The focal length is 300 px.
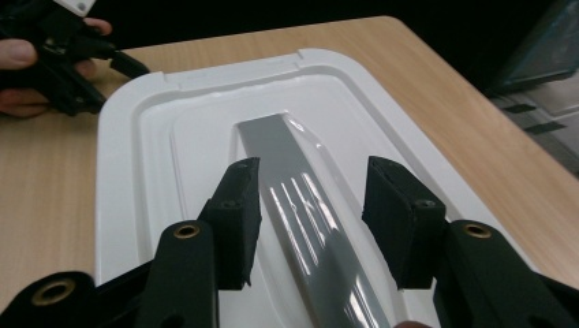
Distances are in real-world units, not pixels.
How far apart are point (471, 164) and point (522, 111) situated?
55.01 inches

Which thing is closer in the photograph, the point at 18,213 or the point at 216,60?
the point at 18,213

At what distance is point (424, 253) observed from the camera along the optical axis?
0.226ft

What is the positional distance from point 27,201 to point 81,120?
0.340ft

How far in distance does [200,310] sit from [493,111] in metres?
0.46

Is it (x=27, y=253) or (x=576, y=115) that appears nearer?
(x=27, y=253)

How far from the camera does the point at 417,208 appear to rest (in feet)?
0.22

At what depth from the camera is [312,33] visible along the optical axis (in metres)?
0.48

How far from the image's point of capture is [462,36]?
1168mm

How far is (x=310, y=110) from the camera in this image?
188 mm

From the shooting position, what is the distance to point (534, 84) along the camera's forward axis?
1419 millimetres

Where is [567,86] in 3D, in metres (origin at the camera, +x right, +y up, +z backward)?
(1.442, 0.398, -1.527)

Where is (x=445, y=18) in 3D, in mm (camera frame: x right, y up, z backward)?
(619, 572, -1160)

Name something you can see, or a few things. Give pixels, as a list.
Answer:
- grey handle strip (301, 205)

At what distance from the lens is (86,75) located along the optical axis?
326mm

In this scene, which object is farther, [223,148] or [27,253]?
[27,253]

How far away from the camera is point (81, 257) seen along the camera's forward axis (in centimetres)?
24.2

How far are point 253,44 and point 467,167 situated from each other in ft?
1.10
